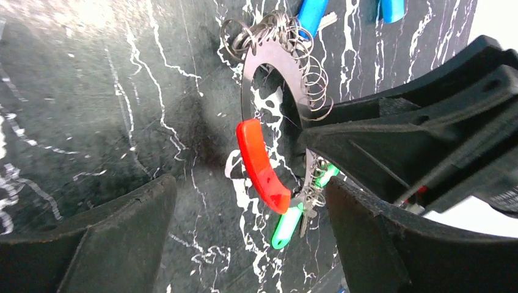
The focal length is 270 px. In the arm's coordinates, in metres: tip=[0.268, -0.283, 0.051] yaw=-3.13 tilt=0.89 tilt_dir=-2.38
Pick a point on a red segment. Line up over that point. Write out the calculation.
Red segment: at (259, 165)
Spot straight below the gripper: (250, 180)
Gap right in the image ≈ 0.002 m
Gap up in the image ≈ 0.011 m
Image right, in the arm's axes = (cos(yaw), sin(yaw)) = (cos(-3.13), sin(-3.13)) = (-1.000, -0.012)
Image up, in the arm's axes = (-sin(yaw), cos(yaw)) = (0.012, -1.000)
Move = gap right × image right + gap up × image up = 0.002 × (-1.000, -0.012) + 0.011 × (0.012, -1.000) = (-0.002, -0.011) m
Target = tip + move = (0.268, -0.283) + (-0.002, -0.011) = (0.266, -0.294) m
Distance to move = √((-0.002)² + (-0.011)²) = 0.011 m
Lined up to begin with (within 0.02 m)? 0.011 < 0.02, so yes
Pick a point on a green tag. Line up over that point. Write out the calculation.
Green tag: at (285, 224)
Spot straight below the gripper: (250, 180)
Gap right in the image ≈ 0.066 m
Gap up in the image ≈ -0.074 m
Image right, in the arm's axes = (cos(yaw), sin(yaw)) = (cos(-3.13), sin(-3.13)) = (-1.000, -0.012)
Image up, in the arm's axes = (-sin(yaw), cos(yaw)) = (0.012, -1.000)
Move = gap right × image right + gap up × image up = 0.066 × (-1.000, -0.012) + (-0.074) × (0.012, -1.000) = (-0.067, 0.073) m
Target = tip + move = (0.268, -0.283) + (-0.067, 0.073) = (0.201, -0.210) m
Distance to move = √((-0.067)² + 0.073²) = 0.099 m
Lined up to begin with (within 0.02 m)? 0.099 ≥ 0.02, so no
